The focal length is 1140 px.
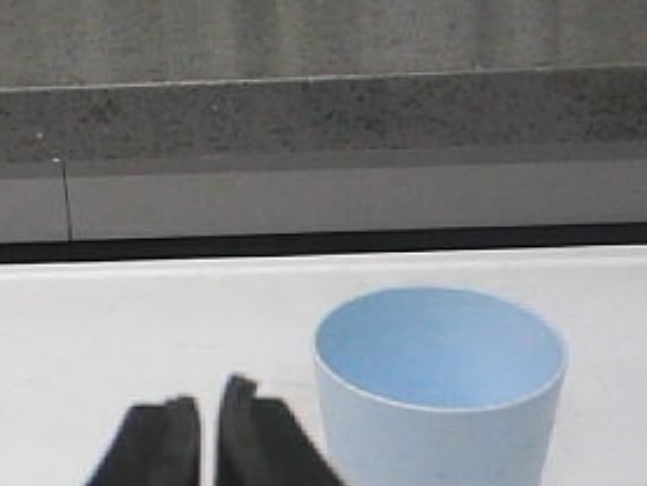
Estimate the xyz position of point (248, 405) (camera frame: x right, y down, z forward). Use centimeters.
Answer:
(-0.8, 1.7, 11.9)

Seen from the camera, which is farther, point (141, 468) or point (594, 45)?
point (594, 45)

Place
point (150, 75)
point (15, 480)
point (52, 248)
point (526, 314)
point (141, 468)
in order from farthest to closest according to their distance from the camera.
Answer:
point (52, 248)
point (150, 75)
point (15, 480)
point (526, 314)
point (141, 468)

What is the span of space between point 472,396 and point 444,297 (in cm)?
3.6

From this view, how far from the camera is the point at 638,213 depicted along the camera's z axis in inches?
24.06

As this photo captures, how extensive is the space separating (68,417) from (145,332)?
0.07 metres

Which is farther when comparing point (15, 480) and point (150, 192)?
point (150, 192)

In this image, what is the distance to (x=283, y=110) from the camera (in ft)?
1.83

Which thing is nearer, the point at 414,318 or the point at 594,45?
the point at 414,318

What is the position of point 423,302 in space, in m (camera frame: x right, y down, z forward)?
(0.034, 0.020, 0.396)

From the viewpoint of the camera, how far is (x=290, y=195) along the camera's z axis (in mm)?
590

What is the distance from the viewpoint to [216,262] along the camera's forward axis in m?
0.59

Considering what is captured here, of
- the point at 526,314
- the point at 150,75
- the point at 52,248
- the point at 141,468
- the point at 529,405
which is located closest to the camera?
the point at 141,468

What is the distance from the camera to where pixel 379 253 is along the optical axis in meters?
0.60

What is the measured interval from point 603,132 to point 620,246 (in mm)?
65

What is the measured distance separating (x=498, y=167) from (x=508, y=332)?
8.45 inches

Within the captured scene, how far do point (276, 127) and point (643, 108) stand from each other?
0.18 m

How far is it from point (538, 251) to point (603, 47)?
106mm

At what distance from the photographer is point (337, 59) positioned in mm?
578

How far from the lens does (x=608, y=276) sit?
0.57m

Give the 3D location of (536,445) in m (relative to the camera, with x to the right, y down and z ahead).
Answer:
(0.063, 0.060, 0.354)

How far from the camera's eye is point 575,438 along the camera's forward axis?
457 millimetres

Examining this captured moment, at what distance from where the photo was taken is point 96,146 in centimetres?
56.1
